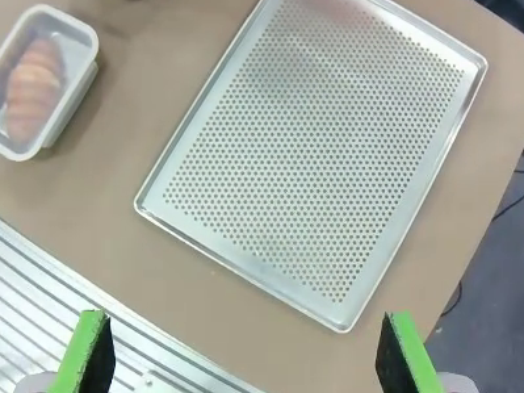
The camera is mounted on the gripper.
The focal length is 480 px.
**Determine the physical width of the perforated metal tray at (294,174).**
About 30.9 cm.

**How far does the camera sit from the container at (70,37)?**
About 60.4 cm.

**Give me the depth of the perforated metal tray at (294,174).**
About 57.8 cm.

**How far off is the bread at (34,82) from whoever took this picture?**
About 56.7 cm.

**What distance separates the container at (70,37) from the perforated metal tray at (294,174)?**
About 35.8 cm.

